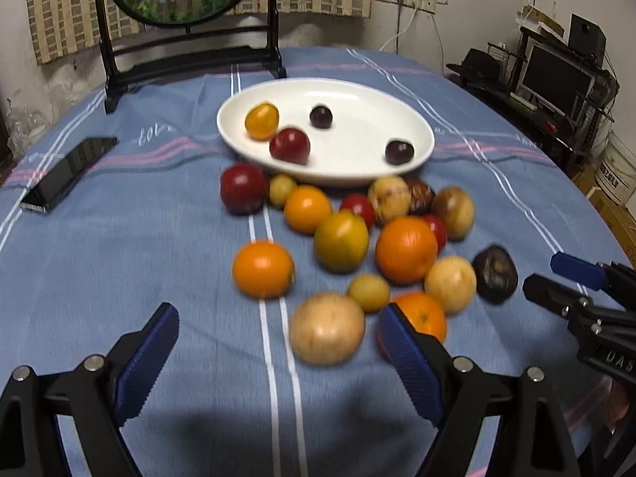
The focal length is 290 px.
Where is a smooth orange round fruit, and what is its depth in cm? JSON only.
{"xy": [263, 269], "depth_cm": 16.8}
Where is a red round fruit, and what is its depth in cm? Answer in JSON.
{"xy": [245, 187], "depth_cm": 22.3}
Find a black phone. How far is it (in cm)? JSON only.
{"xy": [67, 172], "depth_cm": 28.5}
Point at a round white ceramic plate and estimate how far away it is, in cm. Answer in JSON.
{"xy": [346, 155], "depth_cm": 29.6}
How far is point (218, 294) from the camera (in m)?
0.185
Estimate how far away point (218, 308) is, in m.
0.178
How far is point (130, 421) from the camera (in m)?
0.121
